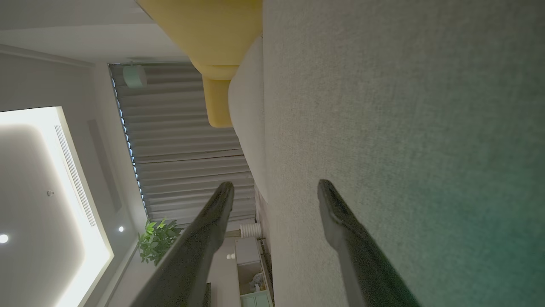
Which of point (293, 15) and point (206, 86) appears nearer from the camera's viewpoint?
point (293, 15)

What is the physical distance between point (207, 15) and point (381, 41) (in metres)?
0.59

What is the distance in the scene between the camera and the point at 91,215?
275.6 cm

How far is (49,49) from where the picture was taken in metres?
1.92

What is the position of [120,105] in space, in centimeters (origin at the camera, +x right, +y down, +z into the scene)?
(-240.8, -101.9, 325.5)

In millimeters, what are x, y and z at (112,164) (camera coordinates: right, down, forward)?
(-2624, -93, 3375)

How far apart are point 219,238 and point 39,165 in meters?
3.20

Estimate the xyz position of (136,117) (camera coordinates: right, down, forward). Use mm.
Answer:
(-2207, -863, 3347)

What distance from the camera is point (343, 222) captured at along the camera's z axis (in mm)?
78

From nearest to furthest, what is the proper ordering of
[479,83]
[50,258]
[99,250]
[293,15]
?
1. [479,83]
2. [293,15]
3. [50,258]
4. [99,250]

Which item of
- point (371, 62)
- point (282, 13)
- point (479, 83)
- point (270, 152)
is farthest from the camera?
point (270, 152)

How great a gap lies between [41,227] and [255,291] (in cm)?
245.8

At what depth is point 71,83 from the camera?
2581 mm

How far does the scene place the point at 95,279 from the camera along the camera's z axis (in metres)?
2.64

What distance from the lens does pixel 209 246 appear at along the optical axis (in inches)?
3.00

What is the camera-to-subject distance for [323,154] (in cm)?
16.3

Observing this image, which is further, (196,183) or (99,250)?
(196,183)

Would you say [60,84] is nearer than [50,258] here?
No

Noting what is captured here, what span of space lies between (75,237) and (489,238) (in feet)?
12.01

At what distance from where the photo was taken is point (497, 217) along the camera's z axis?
6.5 cm

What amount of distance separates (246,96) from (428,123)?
724mm

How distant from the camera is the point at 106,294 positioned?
273.4 cm

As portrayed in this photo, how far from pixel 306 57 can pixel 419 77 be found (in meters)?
0.11
